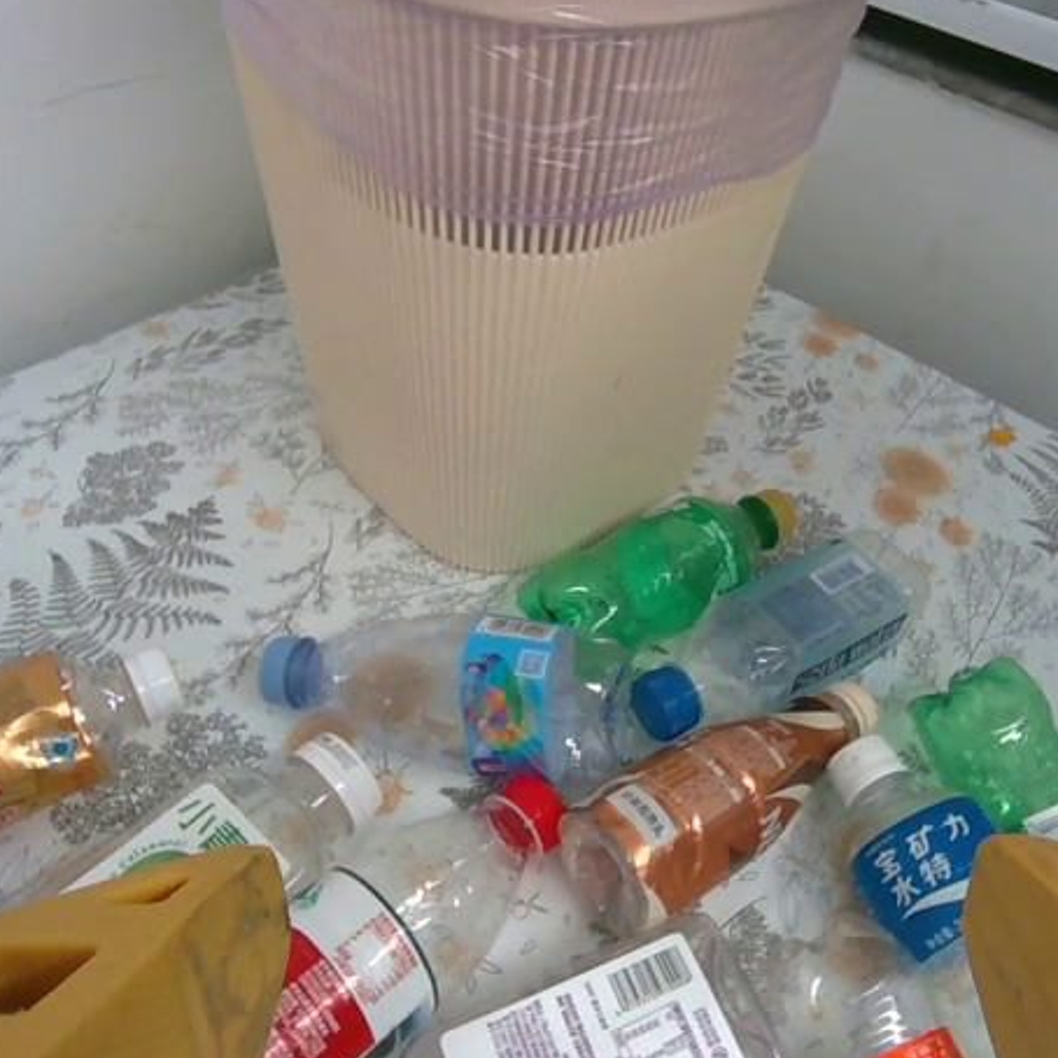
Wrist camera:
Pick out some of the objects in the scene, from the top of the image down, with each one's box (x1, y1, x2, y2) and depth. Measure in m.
- green plastic bottle: [517, 489, 797, 650], 0.443 m
- clear plastic bottle: [632, 531, 930, 741], 0.432 m
- clear plastic bottle: [259, 615, 660, 797], 0.369 m
- clear plastic bottle: [562, 683, 879, 934], 0.346 m
- clear plastic bottle: [35, 734, 382, 897], 0.358 m
- clear plastic bottle: [830, 736, 995, 960], 0.354 m

